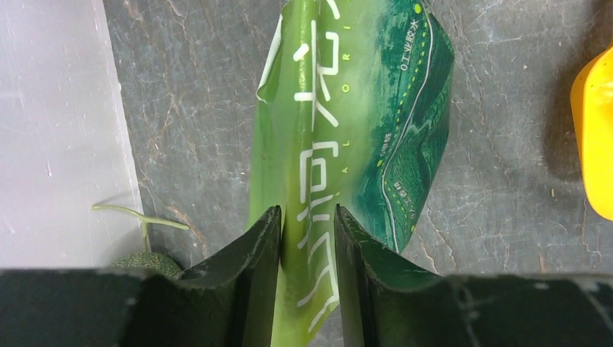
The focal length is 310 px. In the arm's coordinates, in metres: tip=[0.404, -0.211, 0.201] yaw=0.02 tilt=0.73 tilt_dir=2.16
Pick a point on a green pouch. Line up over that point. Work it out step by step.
Green pouch: pixel (352, 123)
Going straight down, the gripper lands at: (307, 213)
Offset right in the picture ≈ 0.012 m
Offset up in the picture ≈ 0.041 m
Picture right, in the arm's axes = (cos(yaw), sin(yaw)) = (cos(0.02), sin(0.02)) = (1.000, 0.020)
Picture up, in the arm's axes = (-sin(yaw), cos(yaw)) = (-0.020, 1.000)
Move = offset right × picture right + offset up × picture up = 0.012 × (1.000, 0.020) + 0.041 × (-0.020, 1.000) = (0.011, 0.041) m
New position = tip + move = (0.404, -0.211) + (0.011, 0.041) = (0.415, -0.170) m
Distance to move = √(0.011² + 0.041²) = 0.042 m
Lined up already (within 0.02 m)? 0.042 ≥ 0.02, so no
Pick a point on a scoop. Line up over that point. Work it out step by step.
Scoop: pixel (593, 86)
Going straight down, the gripper lands at: (307, 213)
Offset right in the picture ≈ 0.138 m
Offset up in the picture ≈ 0.058 m
Picture right, in the arm's axes = (cos(yaw), sin(yaw)) = (cos(0.02), sin(0.02)) = (1.000, 0.020)
Picture up, in the arm's axes = (-sin(yaw), cos(yaw)) = (-0.020, 1.000)
Move = offset right × picture right + offset up × picture up = 0.138 × (1.000, 0.020) + 0.058 × (-0.020, 1.000) = (0.137, 0.061) m
New position = tip + move = (0.404, -0.211) + (0.137, 0.061) = (0.541, -0.150) m
Distance to move = √(0.137² + 0.061²) = 0.150 m
Lined up already (within 0.02 m)? 0.150 ≥ 0.02, so no
